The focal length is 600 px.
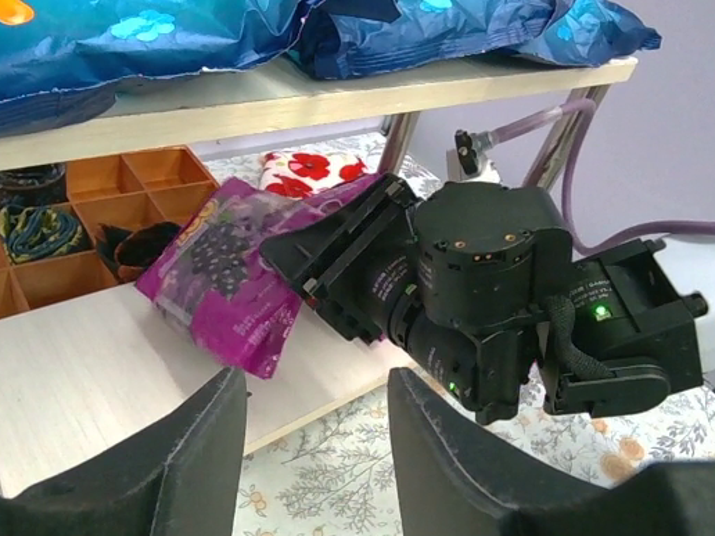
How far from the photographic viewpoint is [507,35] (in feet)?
1.044

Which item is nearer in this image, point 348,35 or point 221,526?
point 221,526

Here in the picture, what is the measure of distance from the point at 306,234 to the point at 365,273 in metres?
0.066

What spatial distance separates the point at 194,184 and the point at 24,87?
1.841ft

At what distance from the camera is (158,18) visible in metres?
0.189

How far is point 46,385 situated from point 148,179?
374 mm

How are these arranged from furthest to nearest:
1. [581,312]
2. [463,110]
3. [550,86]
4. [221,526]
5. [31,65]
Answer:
1. [463,110]
2. [550,86]
3. [581,312]
4. [31,65]
5. [221,526]

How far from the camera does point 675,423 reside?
2.259ft

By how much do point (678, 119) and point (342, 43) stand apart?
0.668 m

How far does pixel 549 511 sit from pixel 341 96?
0.250 meters

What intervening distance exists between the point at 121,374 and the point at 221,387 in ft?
1.233

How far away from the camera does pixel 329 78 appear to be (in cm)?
26.5

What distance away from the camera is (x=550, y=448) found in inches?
24.03

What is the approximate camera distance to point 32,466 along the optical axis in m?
0.381

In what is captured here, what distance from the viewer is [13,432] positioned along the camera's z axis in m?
0.394

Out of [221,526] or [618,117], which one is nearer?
[221,526]

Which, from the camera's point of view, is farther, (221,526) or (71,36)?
(71,36)

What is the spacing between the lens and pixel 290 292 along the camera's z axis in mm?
427

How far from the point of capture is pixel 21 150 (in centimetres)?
19.0

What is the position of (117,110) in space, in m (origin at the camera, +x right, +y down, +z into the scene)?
(-0.085, -0.056, 0.209)

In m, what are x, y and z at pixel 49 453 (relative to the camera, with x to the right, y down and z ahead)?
(-0.212, 0.128, 0.391)

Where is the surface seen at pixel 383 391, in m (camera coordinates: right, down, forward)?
(0.025, 0.126, 0.605)

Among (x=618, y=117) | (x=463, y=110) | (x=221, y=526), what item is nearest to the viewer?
(x=221, y=526)
